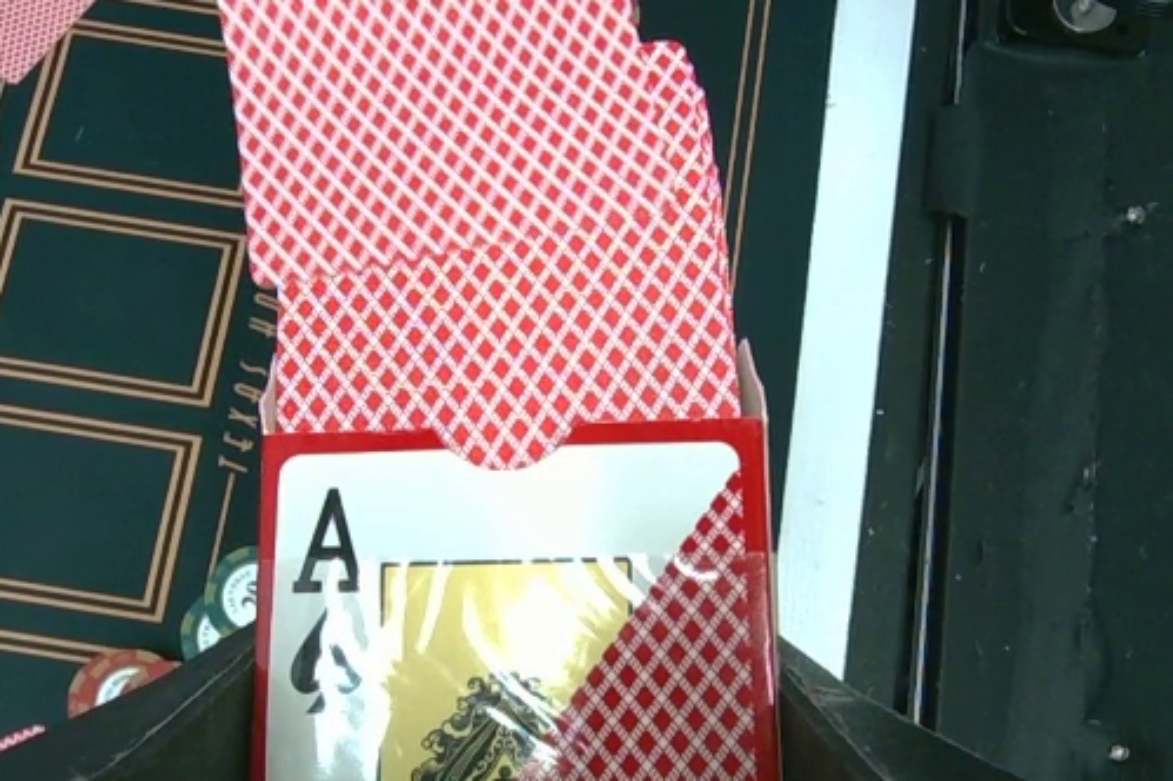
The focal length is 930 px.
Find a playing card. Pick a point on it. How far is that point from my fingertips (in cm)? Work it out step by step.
Where the fingertips would meet: pixel (521, 634), depth ≈ 14.9 cm
Playing card: pixel (450, 104), depth ≈ 13.5 cm
Ahead = object depth - fingertip depth = 13.5 - 14.9 = -1.4 cm
Right of the fingertips ≈ -1.0 cm
Down from the fingertips ≈ -7.9 cm
Distance = √(ahead² + right² + down²) = √((-1.4)² + (-1.0)² + (-7.9)²) = 8.1 cm
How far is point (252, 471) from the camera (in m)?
0.39
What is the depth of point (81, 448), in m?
0.38
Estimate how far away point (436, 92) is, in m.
0.14
